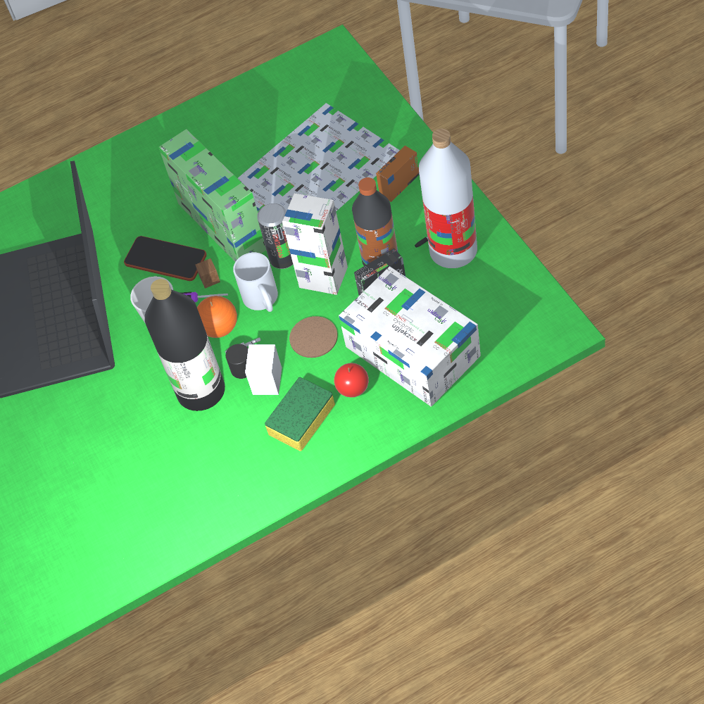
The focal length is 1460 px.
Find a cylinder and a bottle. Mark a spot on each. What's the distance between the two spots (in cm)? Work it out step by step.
Cylinder: pixel (237, 360), depth ≈ 254.3 cm
Bottle: pixel (373, 222), depth ≈ 254.8 cm
Offset in the image plane ≈ 33.8 cm
Depth offset = 254.8 - 254.3 = 0.5 cm
Total distance = sqrt(offset in the image plane^2 + depth offset^2) = sqrt(33.8^2 + 0.5^2) = 33.8 cm
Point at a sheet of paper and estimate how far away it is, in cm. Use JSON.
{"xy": [318, 161], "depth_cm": 283.6}
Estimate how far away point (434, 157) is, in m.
2.444
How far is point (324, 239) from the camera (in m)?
2.516
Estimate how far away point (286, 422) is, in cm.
247.2
